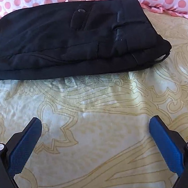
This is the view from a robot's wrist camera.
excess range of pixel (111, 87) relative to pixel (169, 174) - 2.4 in
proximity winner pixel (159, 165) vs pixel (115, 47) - Pixel (159, 165)
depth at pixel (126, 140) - 4.3 in
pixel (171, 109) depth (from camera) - 4.7 in
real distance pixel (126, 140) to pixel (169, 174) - 2.0 in
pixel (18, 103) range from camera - 5.4 in
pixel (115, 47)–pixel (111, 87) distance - 1.7 in
